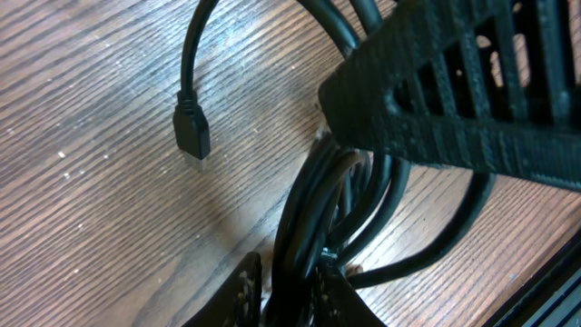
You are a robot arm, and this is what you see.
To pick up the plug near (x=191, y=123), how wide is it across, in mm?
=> ~17 millimeters
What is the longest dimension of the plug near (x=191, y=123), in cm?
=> ~3.2 centimeters
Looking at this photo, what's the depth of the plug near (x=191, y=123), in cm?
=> ~15.0 centimeters
